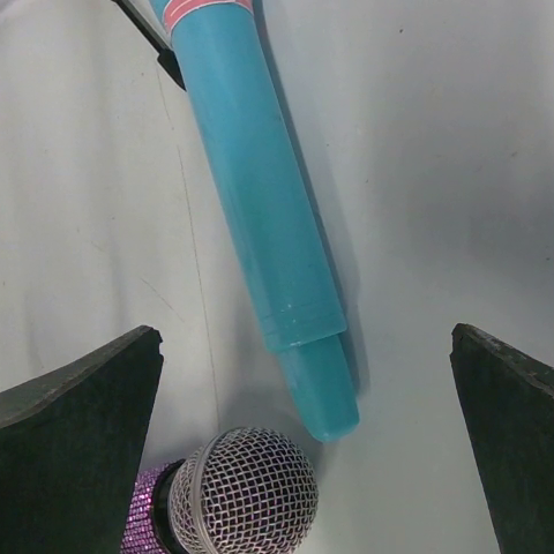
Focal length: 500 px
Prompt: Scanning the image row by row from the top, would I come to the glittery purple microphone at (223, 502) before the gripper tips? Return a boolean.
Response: False.

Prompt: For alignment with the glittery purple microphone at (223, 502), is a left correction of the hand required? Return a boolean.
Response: True

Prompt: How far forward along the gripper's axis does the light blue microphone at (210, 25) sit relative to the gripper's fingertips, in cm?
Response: 11.0 cm.

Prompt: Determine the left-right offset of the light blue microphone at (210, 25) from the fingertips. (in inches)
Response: 1.4 in left.

